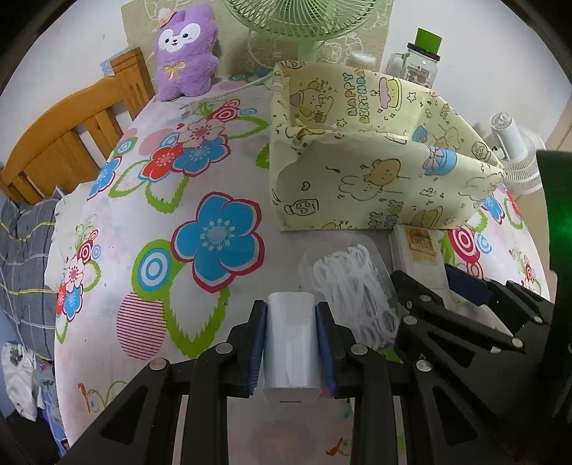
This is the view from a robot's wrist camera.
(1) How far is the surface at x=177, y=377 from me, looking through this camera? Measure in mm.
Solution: The camera is 61 mm from the surface at x=177, y=377.
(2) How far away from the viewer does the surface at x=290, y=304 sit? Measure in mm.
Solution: It's about 111 mm away.
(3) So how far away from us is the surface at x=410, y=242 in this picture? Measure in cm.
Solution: That's 16.2 cm.
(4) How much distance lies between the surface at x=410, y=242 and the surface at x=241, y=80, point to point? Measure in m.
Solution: About 0.442 m.
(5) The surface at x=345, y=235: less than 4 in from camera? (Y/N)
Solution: N
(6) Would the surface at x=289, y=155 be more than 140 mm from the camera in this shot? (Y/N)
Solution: N
